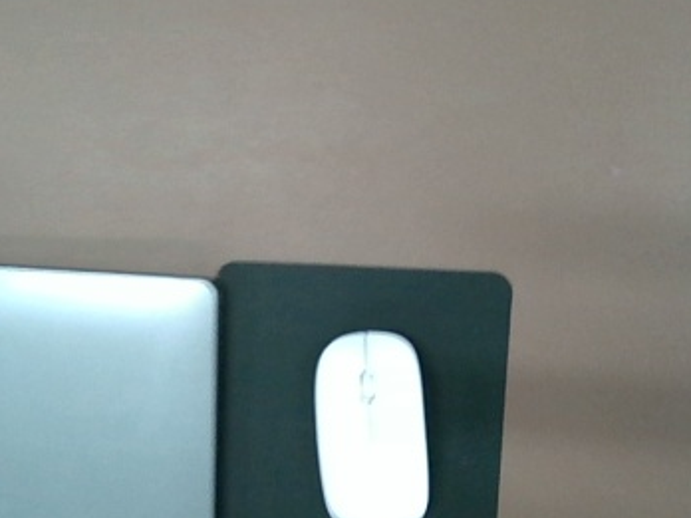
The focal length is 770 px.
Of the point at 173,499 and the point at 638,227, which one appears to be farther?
the point at 173,499

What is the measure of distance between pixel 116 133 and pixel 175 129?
0.03 meters

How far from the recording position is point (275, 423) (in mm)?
437

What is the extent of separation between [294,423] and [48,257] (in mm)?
171

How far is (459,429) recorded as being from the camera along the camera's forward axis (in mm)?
426

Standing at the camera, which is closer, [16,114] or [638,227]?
[638,227]

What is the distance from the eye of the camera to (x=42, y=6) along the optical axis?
0.43 m

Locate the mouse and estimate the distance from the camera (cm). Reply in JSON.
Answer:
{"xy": [372, 433], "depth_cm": 40.8}

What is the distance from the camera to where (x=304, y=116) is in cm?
42.0

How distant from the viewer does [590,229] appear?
0.41 meters

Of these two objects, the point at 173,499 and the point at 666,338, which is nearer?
the point at 666,338

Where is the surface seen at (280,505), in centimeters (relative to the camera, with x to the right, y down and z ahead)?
(-3.8, 14.4, 44.2)

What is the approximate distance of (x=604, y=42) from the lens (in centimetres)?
40.1

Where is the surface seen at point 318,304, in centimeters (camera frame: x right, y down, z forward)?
(-1.5, 2.6, 42.8)

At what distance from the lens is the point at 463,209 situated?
416 mm

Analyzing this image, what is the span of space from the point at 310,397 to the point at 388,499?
7.1 centimetres

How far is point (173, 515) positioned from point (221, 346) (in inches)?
4.06

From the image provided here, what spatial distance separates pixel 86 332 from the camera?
43.5 cm
